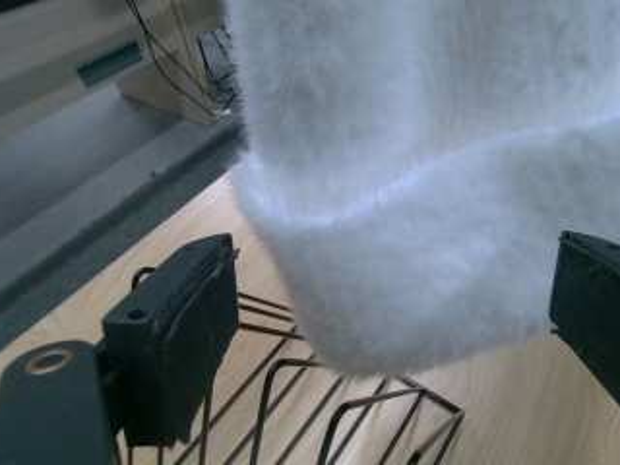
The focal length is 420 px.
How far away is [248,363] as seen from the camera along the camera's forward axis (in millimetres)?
367

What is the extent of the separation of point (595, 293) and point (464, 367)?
289 millimetres

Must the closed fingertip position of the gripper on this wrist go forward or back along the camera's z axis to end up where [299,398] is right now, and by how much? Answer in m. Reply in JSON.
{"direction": "forward", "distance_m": 0.228}

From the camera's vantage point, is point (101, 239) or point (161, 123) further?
point (161, 123)

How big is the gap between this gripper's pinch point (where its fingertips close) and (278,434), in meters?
0.261

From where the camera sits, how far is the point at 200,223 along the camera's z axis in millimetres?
492

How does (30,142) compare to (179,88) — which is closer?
(179,88)

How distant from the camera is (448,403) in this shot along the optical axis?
32.0cm

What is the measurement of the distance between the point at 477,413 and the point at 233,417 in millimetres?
191

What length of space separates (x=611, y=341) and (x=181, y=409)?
79 millimetres

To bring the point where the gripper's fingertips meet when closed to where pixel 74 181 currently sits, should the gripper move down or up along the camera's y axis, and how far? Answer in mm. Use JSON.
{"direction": "up", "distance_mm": 188}

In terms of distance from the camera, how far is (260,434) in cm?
32.5

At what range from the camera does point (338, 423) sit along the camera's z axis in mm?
320

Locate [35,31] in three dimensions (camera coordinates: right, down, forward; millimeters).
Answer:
(-711, -524, 1162)

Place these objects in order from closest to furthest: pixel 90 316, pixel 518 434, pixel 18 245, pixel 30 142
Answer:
pixel 518 434, pixel 90 316, pixel 18 245, pixel 30 142

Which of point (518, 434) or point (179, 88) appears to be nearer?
point (518, 434)

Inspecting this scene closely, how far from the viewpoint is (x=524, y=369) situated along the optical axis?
1.089 ft

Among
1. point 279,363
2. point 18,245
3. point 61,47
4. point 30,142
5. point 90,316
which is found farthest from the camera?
point 30,142

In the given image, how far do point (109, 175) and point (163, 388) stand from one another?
1652 millimetres

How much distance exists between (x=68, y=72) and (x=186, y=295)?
1439 millimetres

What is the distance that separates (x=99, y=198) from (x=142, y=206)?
0.534 ft

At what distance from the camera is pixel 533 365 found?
0.332 metres

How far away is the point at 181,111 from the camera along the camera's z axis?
69.47 inches

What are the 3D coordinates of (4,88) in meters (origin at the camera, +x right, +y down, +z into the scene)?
(-0.782, -0.372, 1.155)

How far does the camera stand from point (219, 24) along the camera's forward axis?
1629 millimetres

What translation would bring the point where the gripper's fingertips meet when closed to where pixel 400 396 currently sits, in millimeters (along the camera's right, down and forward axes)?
(52, 124, 219)

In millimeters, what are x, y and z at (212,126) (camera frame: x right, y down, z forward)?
(-387, -423, 1726)
